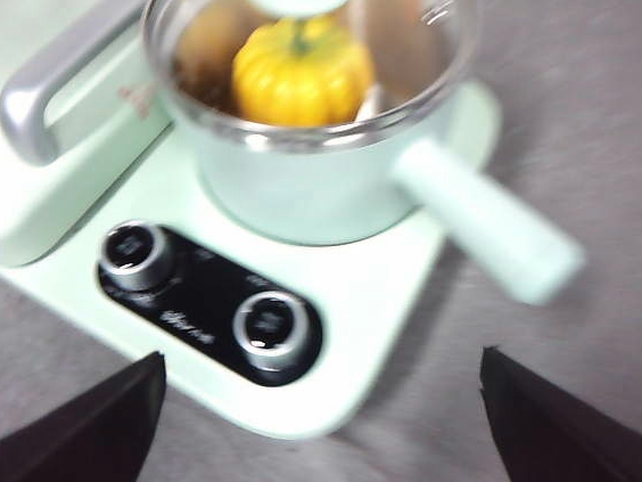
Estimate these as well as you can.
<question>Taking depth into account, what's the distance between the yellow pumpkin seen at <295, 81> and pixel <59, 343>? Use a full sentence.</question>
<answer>The straight-line distance between the yellow pumpkin seen at <295, 81> and pixel <59, 343> is 21.6 centimetres.</answer>
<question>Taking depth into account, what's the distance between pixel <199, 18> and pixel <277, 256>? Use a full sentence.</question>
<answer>The straight-line distance between pixel <199, 18> and pixel <277, 256> is 13.6 centimetres.</answer>
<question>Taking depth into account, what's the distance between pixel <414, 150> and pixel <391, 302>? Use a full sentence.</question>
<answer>The straight-line distance between pixel <414, 150> and pixel <391, 302> is 8.0 centimetres.</answer>
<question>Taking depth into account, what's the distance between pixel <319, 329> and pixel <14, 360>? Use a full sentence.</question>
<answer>The straight-line distance between pixel <319, 329> and pixel <14, 360> is 19.9 centimetres.</answer>
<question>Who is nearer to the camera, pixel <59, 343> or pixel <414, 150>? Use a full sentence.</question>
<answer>Depth-wise, of pixel <59, 343> and pixel <414, 150>, the nearer is pixel <414, 150>.</answer>
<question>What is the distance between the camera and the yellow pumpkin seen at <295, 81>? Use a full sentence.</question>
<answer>Relative to the camera, the yellow pumpkin seen at <295, 81> sits at a depth of 28.1 centimetres.</answer>
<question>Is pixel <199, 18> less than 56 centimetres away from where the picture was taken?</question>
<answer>yes</answer>
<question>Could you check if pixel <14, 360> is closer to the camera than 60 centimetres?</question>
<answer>yes</answer>
